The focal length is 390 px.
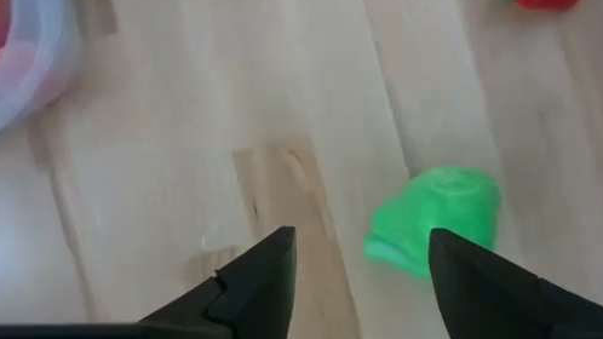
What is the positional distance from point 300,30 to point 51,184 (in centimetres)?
16.3

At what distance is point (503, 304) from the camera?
0.066 meters

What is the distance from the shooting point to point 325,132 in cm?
20.8

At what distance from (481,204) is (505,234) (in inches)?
2.01

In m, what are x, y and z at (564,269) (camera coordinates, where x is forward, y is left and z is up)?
(0.191, -0.136, -0.051)

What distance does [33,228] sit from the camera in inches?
9.00

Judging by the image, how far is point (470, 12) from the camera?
198 mm

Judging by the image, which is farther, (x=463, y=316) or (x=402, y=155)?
(x=402, y=155)

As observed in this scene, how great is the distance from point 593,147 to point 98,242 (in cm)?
26.8

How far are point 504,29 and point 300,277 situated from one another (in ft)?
0.548

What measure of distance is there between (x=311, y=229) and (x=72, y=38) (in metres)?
0.157

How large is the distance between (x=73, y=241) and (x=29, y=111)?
2.93 inches

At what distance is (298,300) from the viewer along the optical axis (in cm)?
20.7

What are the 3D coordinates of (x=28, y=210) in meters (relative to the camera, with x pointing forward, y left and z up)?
(0.229, 0.154, -0.023)

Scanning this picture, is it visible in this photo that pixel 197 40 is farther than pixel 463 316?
Yes

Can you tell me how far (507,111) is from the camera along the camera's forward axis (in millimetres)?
194

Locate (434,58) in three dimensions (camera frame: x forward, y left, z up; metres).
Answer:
(0.200, -0.069, 0.058)

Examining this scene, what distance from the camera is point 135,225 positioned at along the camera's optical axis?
221 mm

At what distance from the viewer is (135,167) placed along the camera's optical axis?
0.222m

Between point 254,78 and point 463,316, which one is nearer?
point 463,316

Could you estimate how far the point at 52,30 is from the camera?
0.621 ft
